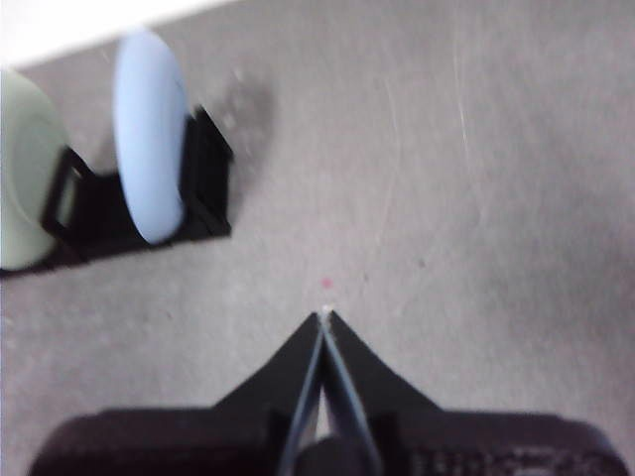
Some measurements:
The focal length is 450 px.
The camera is separated from the spot at pixel (229, 190) by fifty centimetres.
The distance between the lens and the spot at pixel (582, 127) is forty-three centimetres.
The spot at pixel (377, 247) lies at a distance from the spot at pixel (582, 127) of about twenty-three centimetres.
From the viewpoint of this photo, the spot at pixel (613, 92) is forty-four centimetres away.
The spot at pixel (377, 247) sits forty-two centimetres from the camera.
The spot at pixel (77, 336) appears at a camera distance of forty-five centimetres.
The distance separating the spot at pixel (613, 92) and the spot at pixel (481, 170) is roughly fifteen centimetres.
The camera depth at the spot at pixel (476, 79) is forty-nine centimetres.
